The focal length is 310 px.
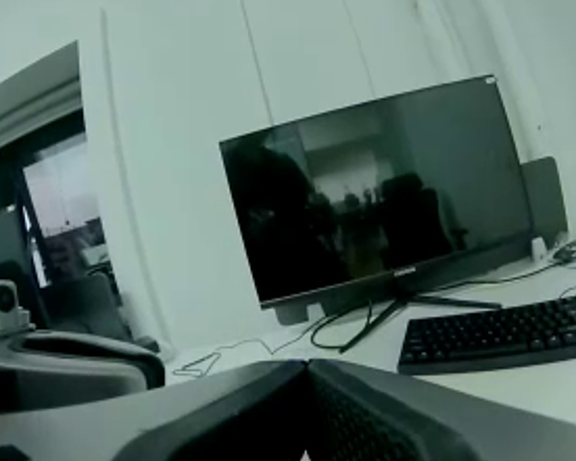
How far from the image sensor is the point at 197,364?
71.6 centimetres

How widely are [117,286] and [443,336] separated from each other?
88.3cm

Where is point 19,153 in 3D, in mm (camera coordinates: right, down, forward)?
(-1220, -328, 1176)

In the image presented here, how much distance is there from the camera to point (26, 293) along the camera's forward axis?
645 mm

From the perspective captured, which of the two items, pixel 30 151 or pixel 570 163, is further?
pixel 30 151

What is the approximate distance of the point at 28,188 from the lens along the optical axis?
120.0 cm

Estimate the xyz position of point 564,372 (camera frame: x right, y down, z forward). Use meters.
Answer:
(0.353, 0.191, 0.310)

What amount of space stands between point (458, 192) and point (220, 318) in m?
0.708

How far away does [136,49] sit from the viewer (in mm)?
875

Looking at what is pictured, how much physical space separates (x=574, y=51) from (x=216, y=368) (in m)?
1.336

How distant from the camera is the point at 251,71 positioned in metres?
0.854

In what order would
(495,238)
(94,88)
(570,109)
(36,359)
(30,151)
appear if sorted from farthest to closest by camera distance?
(30,151) → (94,88) → (570,109) → (495,238) → (36,359)

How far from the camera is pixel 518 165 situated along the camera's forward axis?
1.887 ft

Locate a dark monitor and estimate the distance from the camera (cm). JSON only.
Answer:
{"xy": [380, 192], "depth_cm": 61.9}

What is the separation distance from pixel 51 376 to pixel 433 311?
0.679 m

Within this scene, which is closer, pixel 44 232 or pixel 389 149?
pixel 389 149

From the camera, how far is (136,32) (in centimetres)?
87.1

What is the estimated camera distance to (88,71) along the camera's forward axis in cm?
87.6
